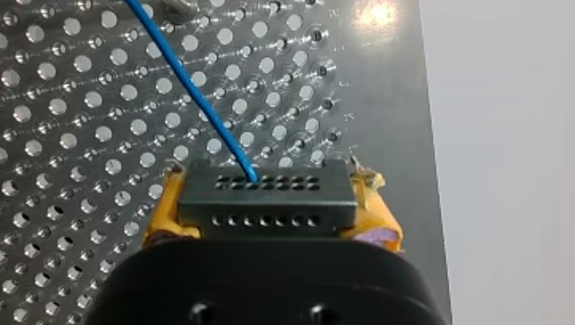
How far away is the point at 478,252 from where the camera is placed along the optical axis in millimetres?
373

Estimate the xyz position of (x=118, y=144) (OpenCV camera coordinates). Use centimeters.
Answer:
(-9.8, -1.1, 27.5)

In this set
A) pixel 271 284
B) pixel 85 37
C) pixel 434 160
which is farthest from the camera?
pixel 434 160

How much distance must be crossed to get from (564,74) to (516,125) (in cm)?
4.8

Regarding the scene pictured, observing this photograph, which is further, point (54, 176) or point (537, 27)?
point (537, 27)

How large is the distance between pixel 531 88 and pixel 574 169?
0.075 m

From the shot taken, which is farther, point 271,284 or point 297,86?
point 297,86

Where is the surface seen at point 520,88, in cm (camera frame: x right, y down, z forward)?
(16.4, -5.2, 34.7)

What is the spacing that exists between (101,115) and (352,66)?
0.157 m

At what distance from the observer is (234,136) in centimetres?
30.6

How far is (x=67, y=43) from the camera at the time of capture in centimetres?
25.9

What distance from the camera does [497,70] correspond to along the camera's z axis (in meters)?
0.341

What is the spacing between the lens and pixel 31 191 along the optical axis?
275 millimetres

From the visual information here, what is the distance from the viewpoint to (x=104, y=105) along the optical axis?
0.269m

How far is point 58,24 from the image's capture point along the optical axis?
25.6cm

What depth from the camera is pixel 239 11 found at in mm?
287

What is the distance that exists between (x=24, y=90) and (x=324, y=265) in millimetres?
240
